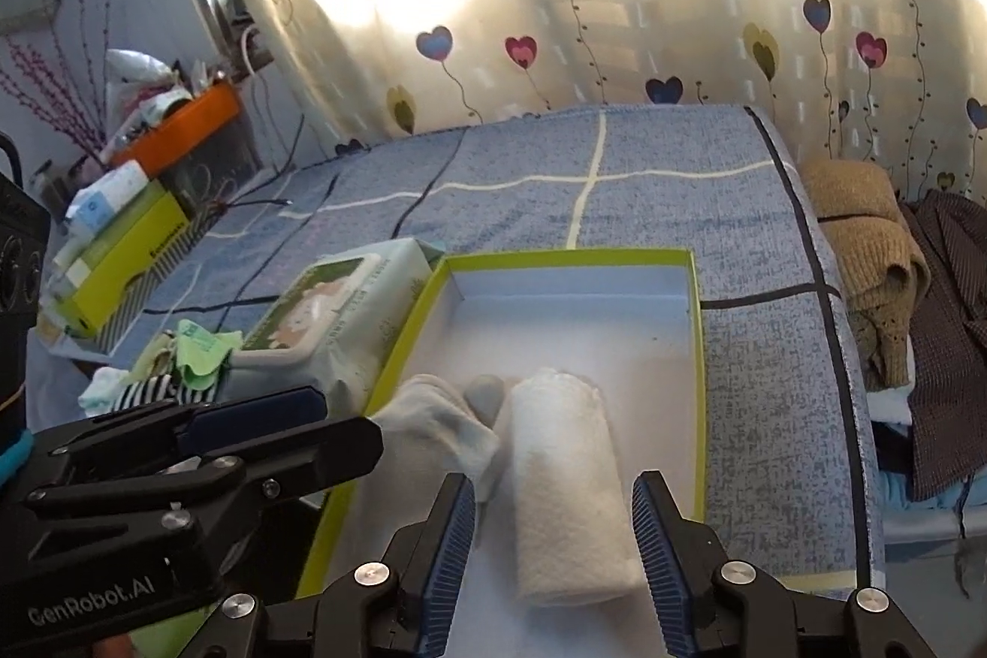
Operator: How wide does the white towel at (578, 551) measure? Tell me briefly.
Robot: Close to 4.3 centimeters.
Operator: Estimate the distance from the camera to the white towel at (578, 551). Tell me briefly.
Robot: It's about 15.9 centimeters away.
